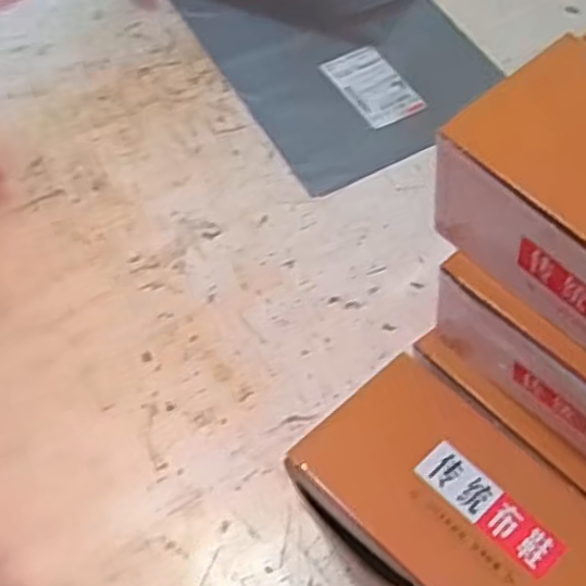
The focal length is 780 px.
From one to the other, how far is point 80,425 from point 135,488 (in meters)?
0.087

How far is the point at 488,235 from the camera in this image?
0.534 meters

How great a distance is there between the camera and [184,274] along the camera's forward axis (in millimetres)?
864

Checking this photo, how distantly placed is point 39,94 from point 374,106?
41.0cm

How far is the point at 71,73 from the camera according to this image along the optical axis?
1.071 m

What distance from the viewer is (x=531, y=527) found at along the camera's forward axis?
56.4 centimetres

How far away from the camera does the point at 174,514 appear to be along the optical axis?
0.711 metres

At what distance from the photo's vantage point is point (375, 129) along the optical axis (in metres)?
0.970

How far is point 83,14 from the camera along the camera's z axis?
1110 millimetres

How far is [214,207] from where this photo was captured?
0.913 m

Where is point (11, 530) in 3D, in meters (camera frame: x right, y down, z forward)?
(-0.235, 0.206, 0.714)

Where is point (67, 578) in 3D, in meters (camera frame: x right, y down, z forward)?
(-0.182, 0.240, 0.680)

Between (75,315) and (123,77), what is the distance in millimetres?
353

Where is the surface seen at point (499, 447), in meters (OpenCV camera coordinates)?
(0.168, 0.127, 0.612)

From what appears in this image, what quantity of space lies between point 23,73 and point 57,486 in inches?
22.43

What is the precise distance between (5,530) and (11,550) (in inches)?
0.81

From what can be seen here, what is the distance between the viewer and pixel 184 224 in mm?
904
